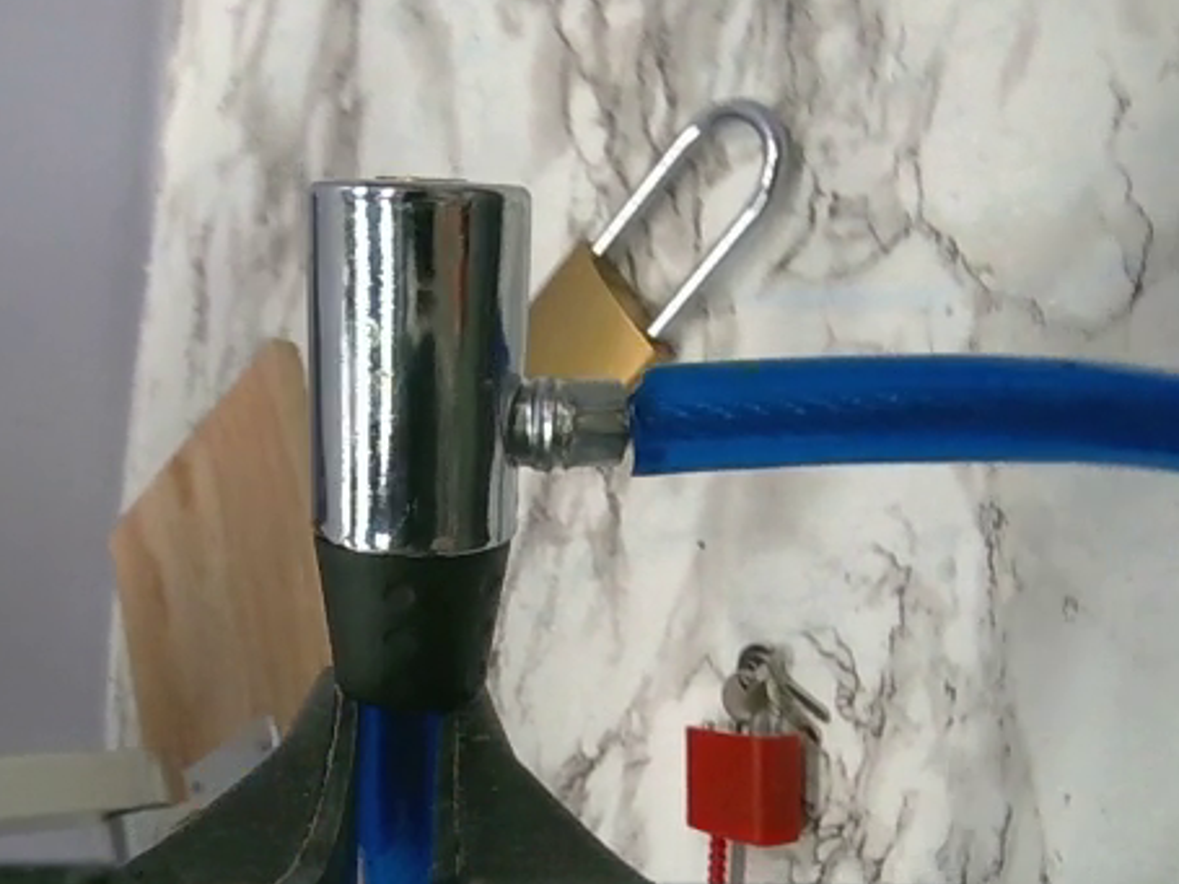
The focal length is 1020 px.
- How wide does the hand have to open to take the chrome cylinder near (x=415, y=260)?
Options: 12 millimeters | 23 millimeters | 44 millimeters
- 23 millimeters
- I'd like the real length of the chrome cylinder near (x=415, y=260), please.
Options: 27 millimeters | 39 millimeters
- 39 millimeters
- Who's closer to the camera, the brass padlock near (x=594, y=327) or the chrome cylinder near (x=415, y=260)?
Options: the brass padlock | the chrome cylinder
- the chrome cylinder
